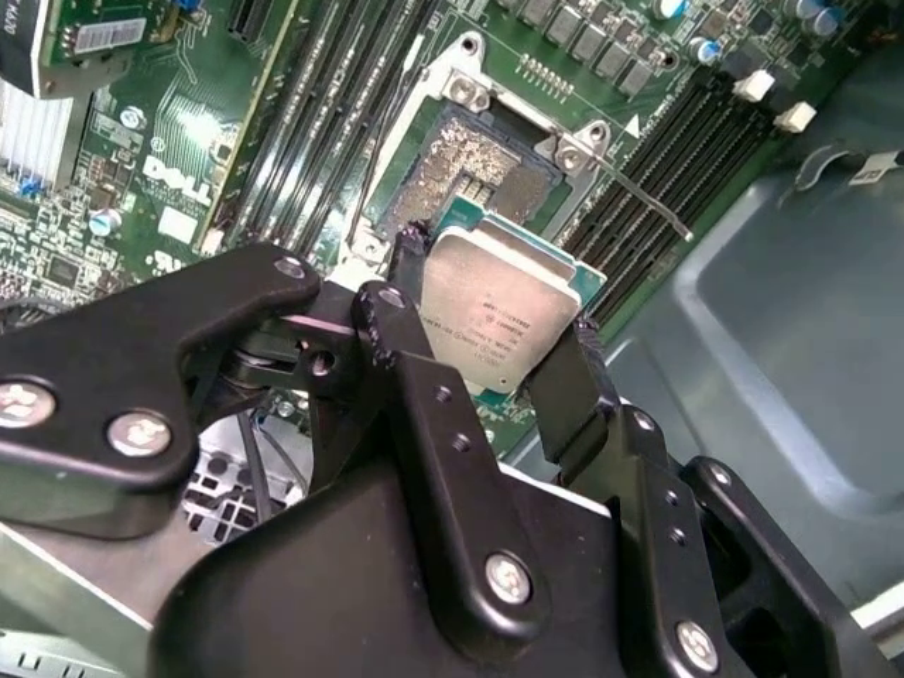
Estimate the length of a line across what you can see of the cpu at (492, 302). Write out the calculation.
Real span ≈ 4.2 cm
Edges: (424, 262), (557, 341)
Apparent span = √((557 - 424)² + (341 - 262)²) = 155 px
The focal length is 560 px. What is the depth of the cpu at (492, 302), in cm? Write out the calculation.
Distance from the camera = focal length · real span / apparent span = 560 · 4.2 / 155 = 15.2 cm
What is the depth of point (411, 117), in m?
0.201
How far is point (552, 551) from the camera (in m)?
0.079
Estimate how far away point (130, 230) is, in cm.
22.5
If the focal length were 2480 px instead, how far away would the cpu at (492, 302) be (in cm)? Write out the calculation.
Distance from the camera = focal length · real span / apparent span = 2480 · 4.2 / 155 = 67.2 cm
